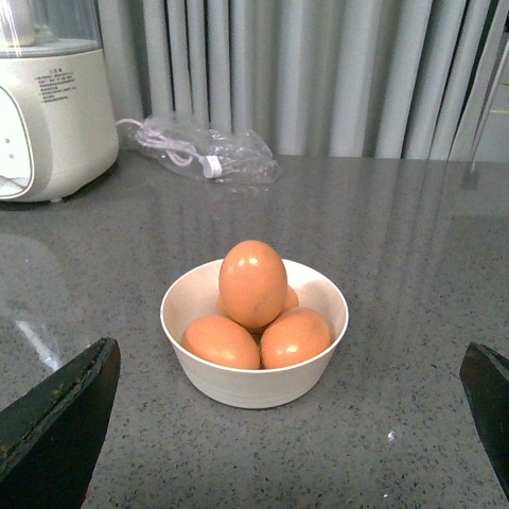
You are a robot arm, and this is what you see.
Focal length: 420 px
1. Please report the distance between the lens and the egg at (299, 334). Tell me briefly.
The egg at (299, 334) sits 0.250 m from the camera.
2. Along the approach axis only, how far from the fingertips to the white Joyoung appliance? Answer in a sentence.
Measured along the approach axis, the fingertips are short of the white Joyoung appliance by 0.368 m.
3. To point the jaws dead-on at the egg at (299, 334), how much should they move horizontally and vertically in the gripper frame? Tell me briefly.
Move 0.021 m right and 0.094 m down.
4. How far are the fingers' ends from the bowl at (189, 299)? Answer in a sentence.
The gap between the jaw tips and the bowl is about 0.202 m.
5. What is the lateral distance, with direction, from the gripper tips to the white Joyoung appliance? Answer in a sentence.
To line the gripper up with the white Joyoung appliance, it needs to move 0.254 m left.
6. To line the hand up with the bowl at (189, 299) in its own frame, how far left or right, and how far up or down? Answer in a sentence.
It's 0.051 m left and 0.102 m down in the gripper's frame.
